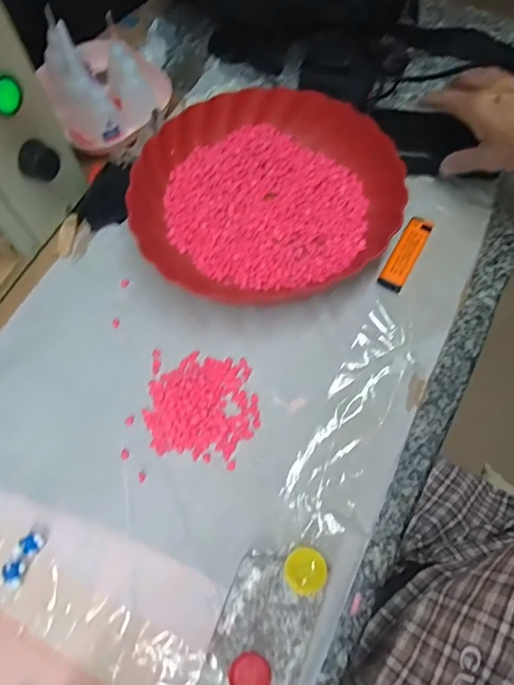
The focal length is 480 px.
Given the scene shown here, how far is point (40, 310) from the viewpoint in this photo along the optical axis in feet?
1.46

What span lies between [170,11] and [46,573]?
2.137 feet

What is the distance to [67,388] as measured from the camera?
412 millimetres

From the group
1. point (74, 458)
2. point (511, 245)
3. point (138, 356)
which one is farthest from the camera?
point (511, 245)

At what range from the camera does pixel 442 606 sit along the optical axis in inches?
11.04

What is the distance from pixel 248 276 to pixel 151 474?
7.58 inches

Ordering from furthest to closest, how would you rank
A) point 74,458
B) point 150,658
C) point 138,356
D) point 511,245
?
point 511,245, point 138,356, point 74,458, point 150,658

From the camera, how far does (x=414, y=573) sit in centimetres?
39.5

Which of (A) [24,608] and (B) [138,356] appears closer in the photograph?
(A) [24,608]

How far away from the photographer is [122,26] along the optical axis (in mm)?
610

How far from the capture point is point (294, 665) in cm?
31.0

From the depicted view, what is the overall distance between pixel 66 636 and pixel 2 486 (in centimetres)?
11.9

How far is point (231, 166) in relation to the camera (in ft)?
1.58

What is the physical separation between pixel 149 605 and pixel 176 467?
9.7 centimetres

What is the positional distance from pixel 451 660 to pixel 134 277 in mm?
378

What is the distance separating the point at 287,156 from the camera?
1.612 feet

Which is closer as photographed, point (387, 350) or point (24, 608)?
point (24, 608)

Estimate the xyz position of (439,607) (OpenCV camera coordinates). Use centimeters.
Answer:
(10.8, 15.7, 28.3)

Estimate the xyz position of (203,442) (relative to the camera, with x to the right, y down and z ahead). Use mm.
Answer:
(-43, 81, 383)

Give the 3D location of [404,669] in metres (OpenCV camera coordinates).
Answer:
(0.085, 0.188, 0.274)

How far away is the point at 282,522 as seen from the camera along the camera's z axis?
1.188 feet

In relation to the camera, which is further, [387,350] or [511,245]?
[511,245]

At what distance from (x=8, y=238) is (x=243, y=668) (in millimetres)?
387
